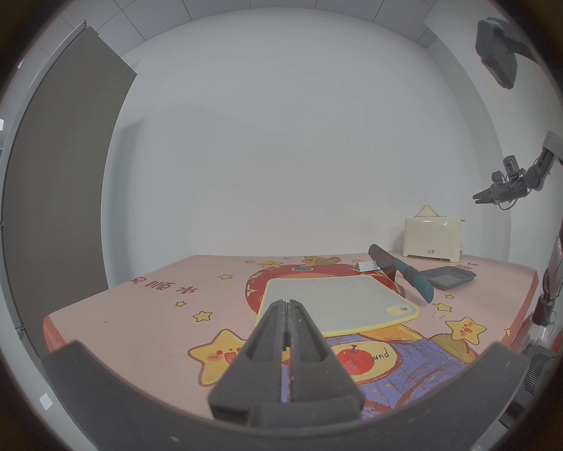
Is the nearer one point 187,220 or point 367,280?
point 367,280

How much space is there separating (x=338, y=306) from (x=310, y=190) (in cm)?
48.0

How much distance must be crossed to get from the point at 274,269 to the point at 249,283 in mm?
120

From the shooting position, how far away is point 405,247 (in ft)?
1.608

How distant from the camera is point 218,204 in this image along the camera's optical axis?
61.3cm

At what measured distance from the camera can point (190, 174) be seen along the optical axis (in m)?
0.608

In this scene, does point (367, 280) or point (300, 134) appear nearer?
point (367, 280)

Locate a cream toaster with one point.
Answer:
[432,237]

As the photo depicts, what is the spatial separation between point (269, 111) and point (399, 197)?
0.739 m

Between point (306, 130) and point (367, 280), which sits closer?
point (367, 280)

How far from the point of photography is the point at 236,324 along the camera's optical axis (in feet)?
0.623

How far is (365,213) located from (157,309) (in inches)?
29.50

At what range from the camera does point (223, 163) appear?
609 millimetres

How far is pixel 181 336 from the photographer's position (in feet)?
0.483

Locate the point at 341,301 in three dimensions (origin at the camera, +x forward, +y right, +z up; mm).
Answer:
(240, 107, -135)

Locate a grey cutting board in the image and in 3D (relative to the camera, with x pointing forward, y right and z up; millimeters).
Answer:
(335, 303), at (238, 95, -136)

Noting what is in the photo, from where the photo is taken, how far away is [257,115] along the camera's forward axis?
60.5cm

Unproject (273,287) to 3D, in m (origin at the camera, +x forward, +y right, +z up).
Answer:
(0.319, -0.015, -0.135)

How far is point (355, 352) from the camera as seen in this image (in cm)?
12.6
